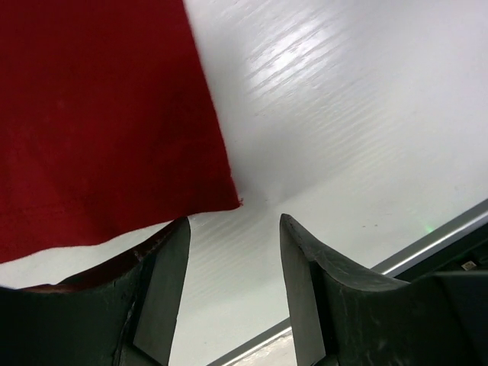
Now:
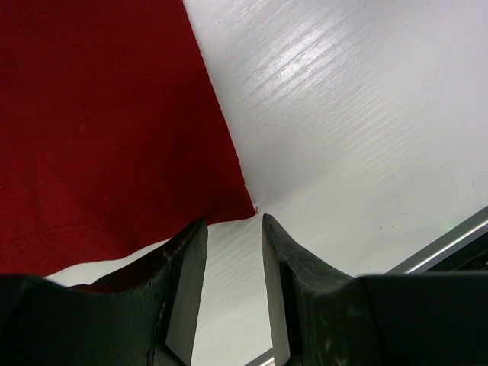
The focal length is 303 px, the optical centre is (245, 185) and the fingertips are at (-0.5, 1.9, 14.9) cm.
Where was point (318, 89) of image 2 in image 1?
[312, 81]
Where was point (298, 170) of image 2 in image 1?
[286, 163]
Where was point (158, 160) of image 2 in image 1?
[142, 145]
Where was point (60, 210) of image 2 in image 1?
[34, 191]
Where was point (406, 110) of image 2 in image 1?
[397, 109]
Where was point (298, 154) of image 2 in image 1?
[287, 147]
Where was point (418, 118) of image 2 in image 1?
[409, 119]
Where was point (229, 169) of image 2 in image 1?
[215, 158]
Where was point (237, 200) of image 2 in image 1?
[221, 191]
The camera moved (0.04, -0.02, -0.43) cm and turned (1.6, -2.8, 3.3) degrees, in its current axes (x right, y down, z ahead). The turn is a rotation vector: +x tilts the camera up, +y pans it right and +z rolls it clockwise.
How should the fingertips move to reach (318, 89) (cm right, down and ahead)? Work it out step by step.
Match in image 1: (312, 81)
Lens distortion: small
Corrected for the turn = (312, 81) rotated by (-1.6, 2.8, -3.3) degrees = (321, 85)
Disparity in y = 85 - 89 = -4 px, too small to triangulate
Estimated depth ≈ 13.7 cm
Right of the camera = (x - centre x) · depth / focal length = (318 - 245) · 13.7 / 303 = 3.3 cm
Down from the camera = (y - centre y) · depth / focal length = (89 - 185) · 13.7 / 303 = -4.3 cm
Offset = (right, down, depth) - fingertips = (3.3, -4.3, 13.7) - (-0.5, 1.9, 14.9) = (3.8, -6.2, -1.2) cm
Is that point where the fingertips would close? no
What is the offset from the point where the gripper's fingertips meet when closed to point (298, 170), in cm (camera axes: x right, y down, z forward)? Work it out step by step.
Match in image 1: (286, 163)
Lens distortion: small
Corrected for the turn = (286, 163) rotated by (-1.6, 2.8, -3.3) degrees = (300, 169)
Disparity in x = 300 - 298 = 2 px, too small to triangulate
Estimated depth ≈ 15.4 cm
Right of the camera = (x - centre x) · depth / focal length = (298 - 245) · 15.4 / 303 = 2.7 cm
Down from the camera = (y - centre y) · depth / focal length = (170 - 185) · 15.4 / 303 = -0.8 cm
Offset = (right, down, depth) - fingertips = (2.7, -0.8, 15.4) - (-0.5, 1.9, 14.9) = (3.2, -2.7, 0.5) cm
Is that point where the fingertips would close? no
